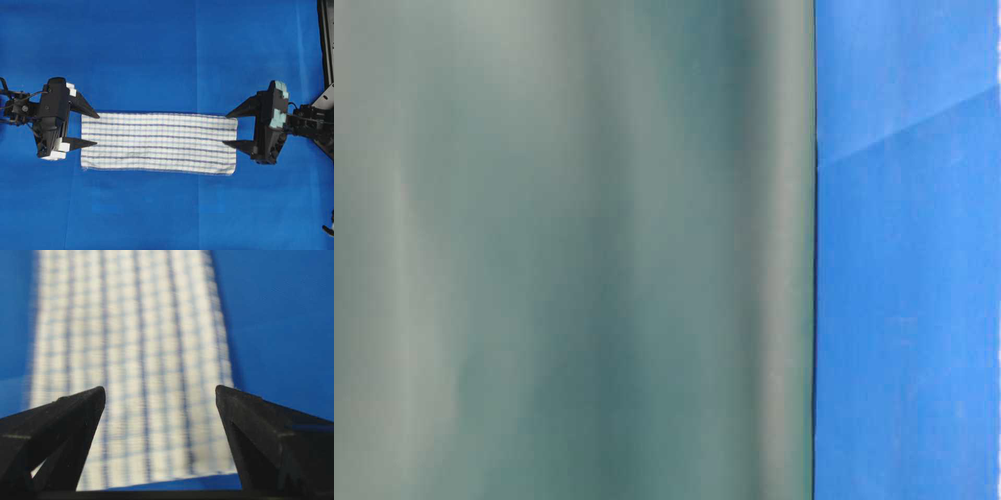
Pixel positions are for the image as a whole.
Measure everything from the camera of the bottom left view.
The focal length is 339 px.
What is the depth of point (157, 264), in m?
0.257
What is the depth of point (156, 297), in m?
0.249
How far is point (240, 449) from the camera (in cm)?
13.1
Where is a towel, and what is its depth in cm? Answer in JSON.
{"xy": [131, 369], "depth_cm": 23.1}
